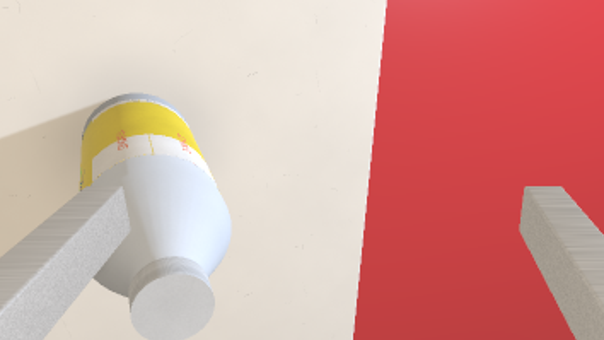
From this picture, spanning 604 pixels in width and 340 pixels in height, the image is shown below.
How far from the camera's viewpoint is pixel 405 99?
1.147 meters

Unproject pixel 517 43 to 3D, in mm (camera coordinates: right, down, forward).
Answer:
(468, -274, 1182)

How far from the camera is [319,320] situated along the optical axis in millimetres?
489

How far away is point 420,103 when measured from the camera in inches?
45.71

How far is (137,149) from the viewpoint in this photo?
279 mm

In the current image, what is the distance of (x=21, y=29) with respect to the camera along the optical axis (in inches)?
13.49

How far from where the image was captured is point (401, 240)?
1.278 m

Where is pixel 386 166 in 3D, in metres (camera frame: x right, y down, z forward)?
(0.182, -0.007, 1.192)

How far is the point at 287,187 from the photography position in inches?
17.01

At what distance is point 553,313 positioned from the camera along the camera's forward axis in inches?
61.14

